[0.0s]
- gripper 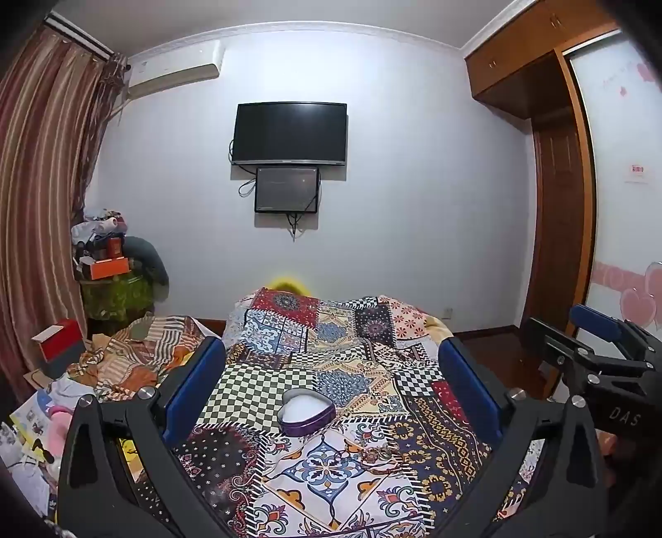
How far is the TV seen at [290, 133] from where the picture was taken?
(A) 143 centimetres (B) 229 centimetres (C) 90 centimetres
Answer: A
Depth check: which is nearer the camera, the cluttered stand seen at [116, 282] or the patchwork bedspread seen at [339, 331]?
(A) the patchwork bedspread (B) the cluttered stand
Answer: A
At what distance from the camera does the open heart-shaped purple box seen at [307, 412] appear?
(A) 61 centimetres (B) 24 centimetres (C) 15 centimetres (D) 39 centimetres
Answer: D
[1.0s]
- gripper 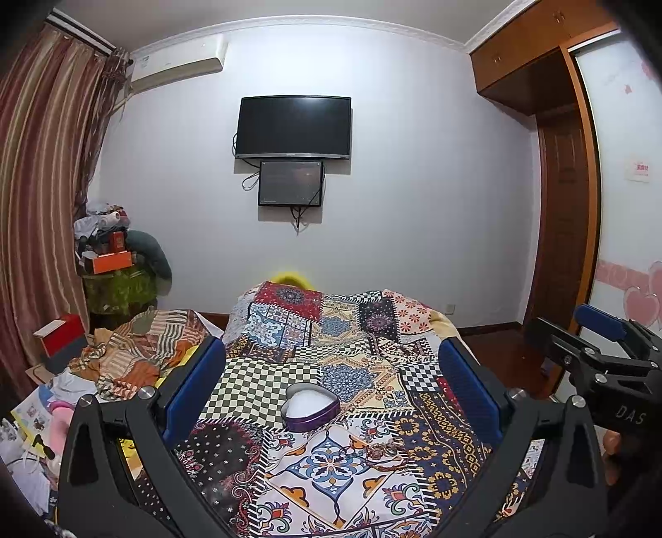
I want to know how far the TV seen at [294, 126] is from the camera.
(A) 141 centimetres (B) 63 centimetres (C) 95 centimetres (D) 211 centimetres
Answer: A
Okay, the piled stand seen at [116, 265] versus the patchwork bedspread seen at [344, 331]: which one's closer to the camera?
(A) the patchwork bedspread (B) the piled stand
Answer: A
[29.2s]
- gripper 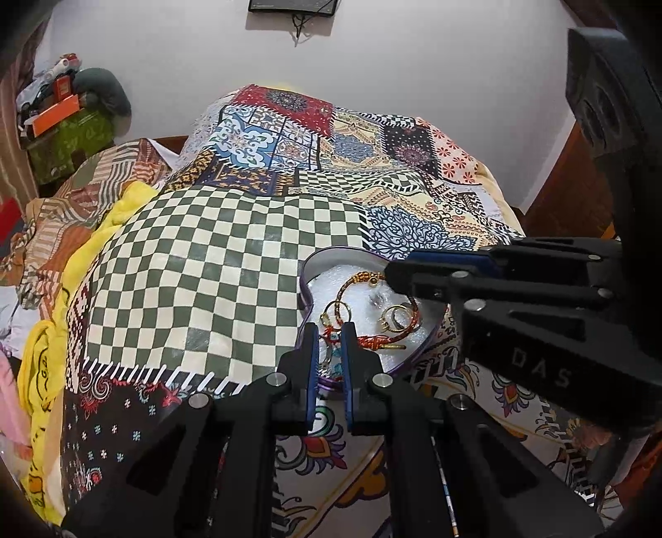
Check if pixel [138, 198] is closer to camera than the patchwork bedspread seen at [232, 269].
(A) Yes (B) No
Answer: B
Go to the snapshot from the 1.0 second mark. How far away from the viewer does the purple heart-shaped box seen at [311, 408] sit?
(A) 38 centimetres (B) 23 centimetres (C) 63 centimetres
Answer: A
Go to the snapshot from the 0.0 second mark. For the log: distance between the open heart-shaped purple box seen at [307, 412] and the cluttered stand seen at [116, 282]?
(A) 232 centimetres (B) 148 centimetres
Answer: B
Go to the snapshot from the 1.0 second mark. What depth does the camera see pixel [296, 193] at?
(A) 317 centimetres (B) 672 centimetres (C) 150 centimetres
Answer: C
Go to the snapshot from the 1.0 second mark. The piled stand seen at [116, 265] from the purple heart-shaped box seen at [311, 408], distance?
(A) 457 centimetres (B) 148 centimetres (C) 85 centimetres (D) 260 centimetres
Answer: B
